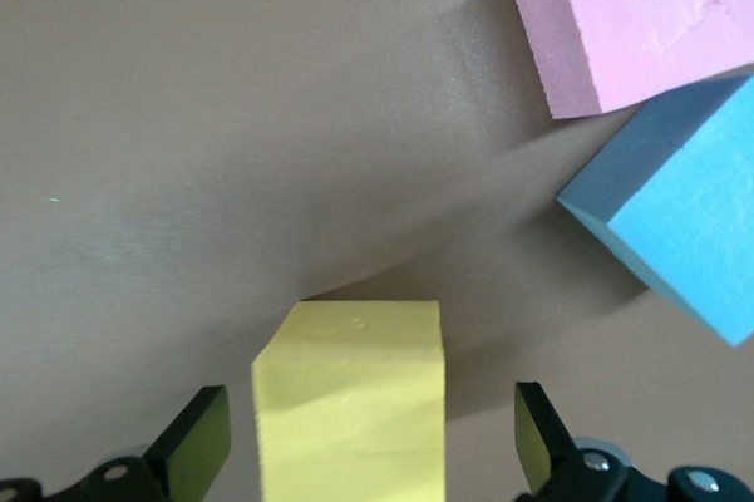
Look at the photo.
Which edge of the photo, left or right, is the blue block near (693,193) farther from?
Left
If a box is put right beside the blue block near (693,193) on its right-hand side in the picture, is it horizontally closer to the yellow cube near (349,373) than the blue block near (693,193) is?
No
